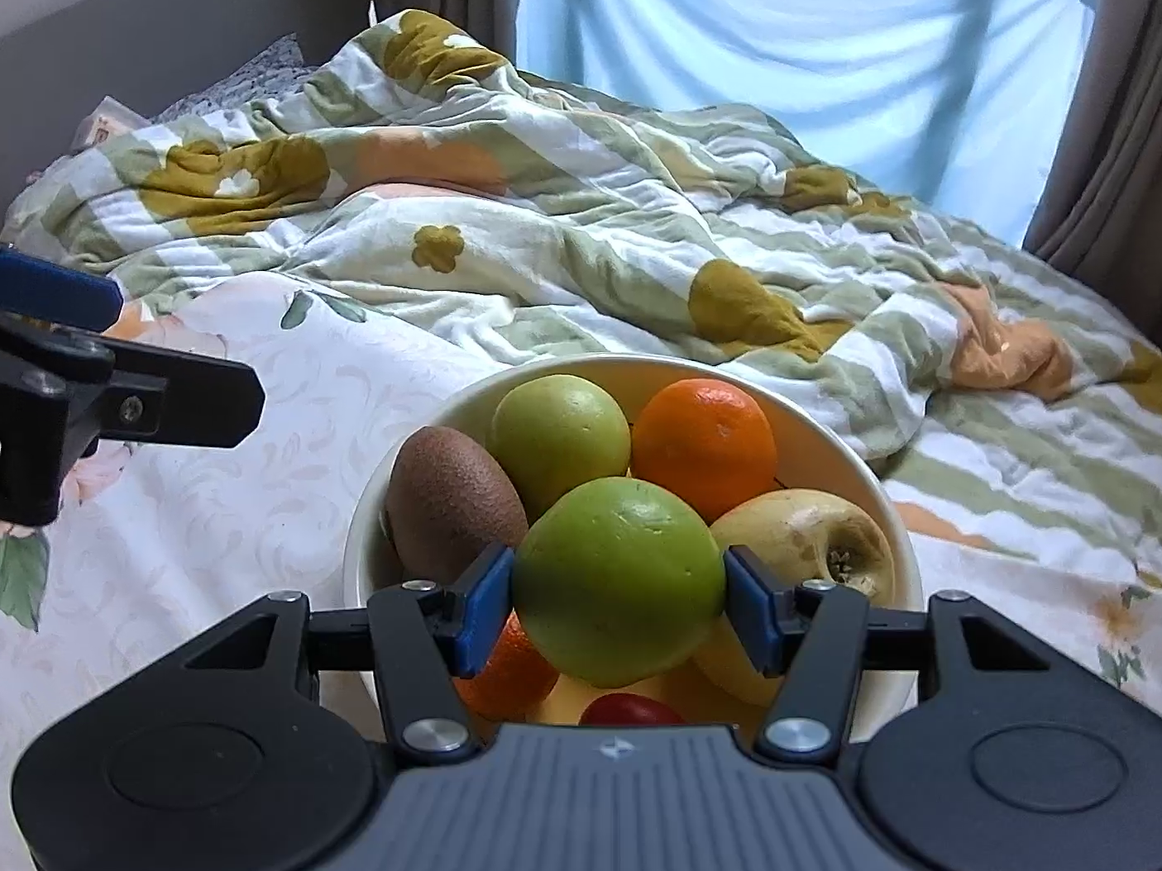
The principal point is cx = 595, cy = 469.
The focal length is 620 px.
<question>Hey, could you tell me where the green apple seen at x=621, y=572 sits relative to the gripper camera? Give me x, y, z in centimeters, with the axes defined as x right, y down, z forward.</question>
<answer>(0.2, 3.1, 11.8)</answer>
<question>Write the position of the kiwi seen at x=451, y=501 relative to the camera as x, y, z, in centimeters, using the axes x right, y down, z forward.</question>
<answer>(-4.9, 2.7, 18.1)</answer>
